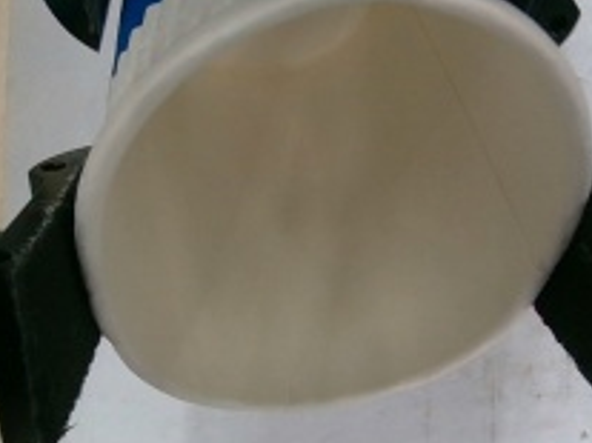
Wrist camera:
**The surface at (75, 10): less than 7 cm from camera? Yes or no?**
No

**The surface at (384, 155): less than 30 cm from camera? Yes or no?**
Yes

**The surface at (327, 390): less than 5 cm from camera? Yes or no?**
No

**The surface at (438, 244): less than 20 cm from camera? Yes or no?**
Yes

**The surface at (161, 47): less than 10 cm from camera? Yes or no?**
Yes

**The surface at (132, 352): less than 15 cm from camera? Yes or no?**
Yes

